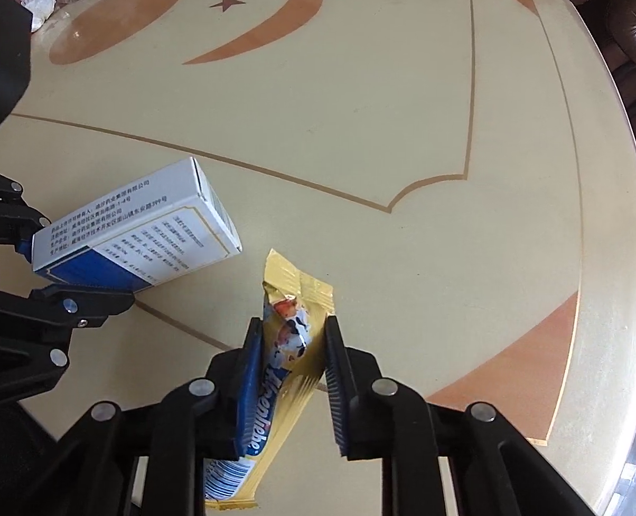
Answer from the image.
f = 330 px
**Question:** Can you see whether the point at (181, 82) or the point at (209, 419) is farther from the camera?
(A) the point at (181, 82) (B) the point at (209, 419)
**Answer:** A

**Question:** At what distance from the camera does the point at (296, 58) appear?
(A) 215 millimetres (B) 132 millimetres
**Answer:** A

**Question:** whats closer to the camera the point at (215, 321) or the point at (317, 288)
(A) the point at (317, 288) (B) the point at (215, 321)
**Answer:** A

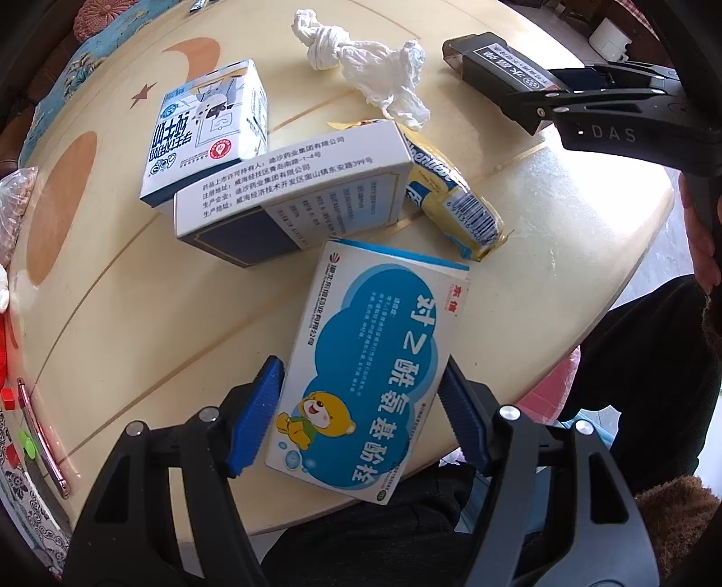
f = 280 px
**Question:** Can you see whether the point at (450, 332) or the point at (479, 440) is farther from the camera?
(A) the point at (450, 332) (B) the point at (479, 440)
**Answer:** A

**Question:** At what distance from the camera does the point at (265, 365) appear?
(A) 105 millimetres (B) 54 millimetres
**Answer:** A

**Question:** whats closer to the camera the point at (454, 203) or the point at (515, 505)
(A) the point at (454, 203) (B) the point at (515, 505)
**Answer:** B

